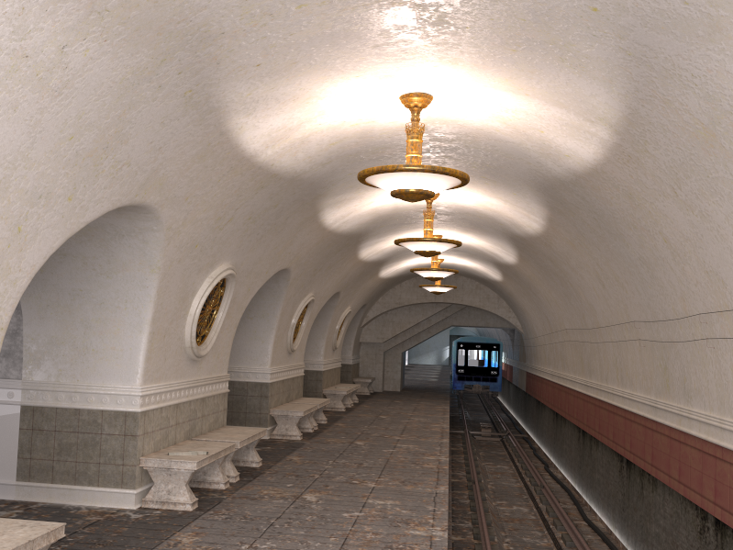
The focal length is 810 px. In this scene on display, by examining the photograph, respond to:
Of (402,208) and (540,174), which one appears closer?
(540,174)

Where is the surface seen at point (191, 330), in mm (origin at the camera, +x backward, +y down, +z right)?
(-9293, 634, -2020)

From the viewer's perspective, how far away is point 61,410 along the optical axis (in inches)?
323

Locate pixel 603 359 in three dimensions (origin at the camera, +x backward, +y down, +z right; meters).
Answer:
(-13.21, 1.36, 3.80)

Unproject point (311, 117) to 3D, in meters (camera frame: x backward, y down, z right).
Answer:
(-7.51, -1.44, -0.51)

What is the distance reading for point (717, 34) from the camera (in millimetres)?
4368

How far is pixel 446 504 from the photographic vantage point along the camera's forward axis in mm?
9072

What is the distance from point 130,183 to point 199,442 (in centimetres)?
421

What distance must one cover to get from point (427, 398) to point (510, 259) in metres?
9.57

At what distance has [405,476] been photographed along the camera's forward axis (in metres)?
10.8

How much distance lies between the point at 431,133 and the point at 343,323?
13.8 meters

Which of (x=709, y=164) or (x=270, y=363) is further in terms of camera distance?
(x=270, y=363)

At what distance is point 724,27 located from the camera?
168 inches

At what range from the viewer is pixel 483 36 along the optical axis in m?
5.81

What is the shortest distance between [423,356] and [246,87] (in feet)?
192

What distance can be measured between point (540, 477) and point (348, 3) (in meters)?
12.9

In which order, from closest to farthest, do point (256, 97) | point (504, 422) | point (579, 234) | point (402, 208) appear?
point (256, 97), point (579, 234), point (402, 208), point (504, 422)

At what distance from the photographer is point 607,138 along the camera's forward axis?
269 inches

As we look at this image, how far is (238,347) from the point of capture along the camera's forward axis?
1418cm

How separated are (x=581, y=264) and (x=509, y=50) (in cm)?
644

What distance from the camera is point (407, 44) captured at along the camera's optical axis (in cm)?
612

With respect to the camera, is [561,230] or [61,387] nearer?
[61,387]

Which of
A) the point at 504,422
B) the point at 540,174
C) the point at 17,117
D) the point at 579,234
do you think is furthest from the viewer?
the point at 504,422
